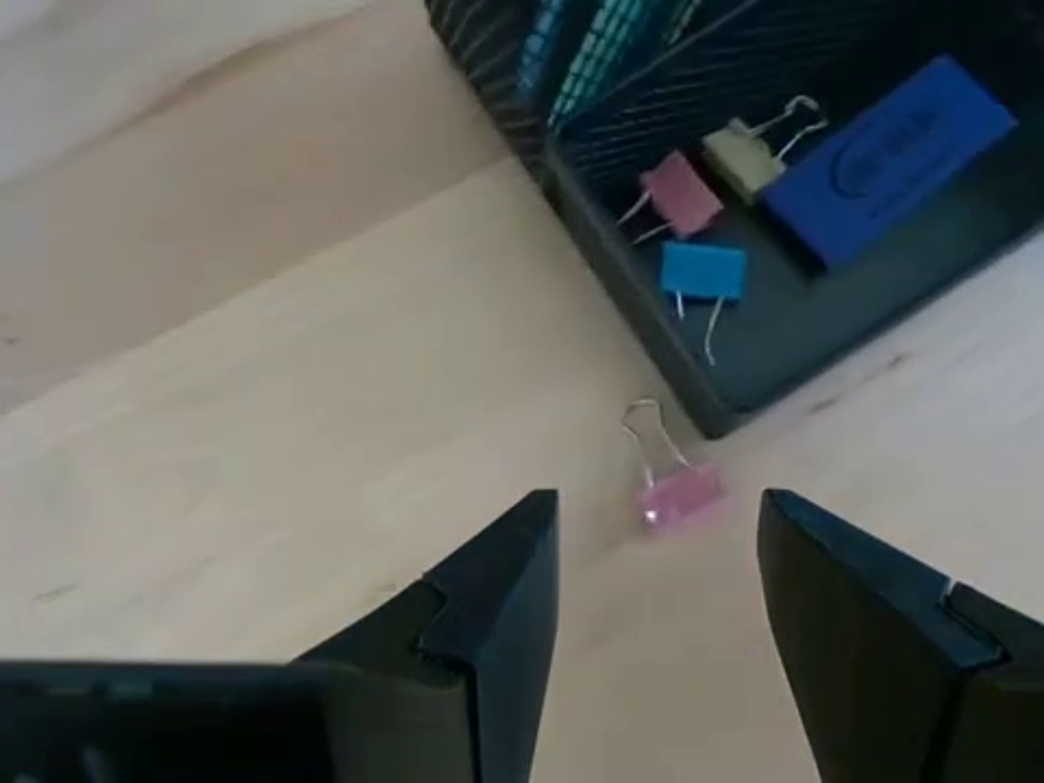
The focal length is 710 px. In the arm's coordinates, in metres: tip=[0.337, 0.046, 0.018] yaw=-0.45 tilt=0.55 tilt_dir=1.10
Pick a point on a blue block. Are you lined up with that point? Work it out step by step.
Blue block: at (886, 151)
Where the gripper would land: (627, 525)
Offset right in the picture ≈ 0.051 m
Offset up in the picture ≈ 0.072 m
Picture right, in the arm's axes = (cos(yaw), sin(yaw)) = (cos(-0.45), sin(-0.45)) = (0.900, -0.435)
Picture up, in the arm's axes = (-sin(yaw), cos(yaw)) = (0.435, 0.900)
Move = offset right · picture right + offset up · picture up = 0.051 · (0.900, -0.435) + 0.072 · (0.435, 0.900) = (0.077, 0.043) m
Goal = tip + move = (0.337, 0.046) + (0.077, 0.043) = (0.414, 0.089) m
Length of the move = √(0.077² + 0.043²) = 0.088 m
Lined up (within 0.02 m)? 0.088 ≥ 0.02, so no
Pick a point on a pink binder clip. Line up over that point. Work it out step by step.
Pink binder clip: at (677, 499)
Where the gripper would land: (627, 525)
Offset right in the picture ≈ 0.010 m
Offset up in the picture ≈ 0.005 m
Picture right, in the arm's axes = (cos(yaw), sin(yaw)) = (cos(-0.45), sin(-0.45)) = (0.900, -0.435)
Picture up, in the arm's axes = (-sin(yaw), cos(yaw)) = (0.435, 0.900)
Move = offset right · picture right + offset up · picture up = 0.010 · (0.900, -0.435) + 0.005 · (0.435, 0.900) = (0.011, 0.000) m
Goal = tip + move = (0.337, 0.046) + (0.011, 0.000) = (0.348, 0.046) m
Length of the move = √(0.011² + 0.000²) = 0.011 m
Already lined up (within 0.02 m)? 0.011 < 0.02, so yes
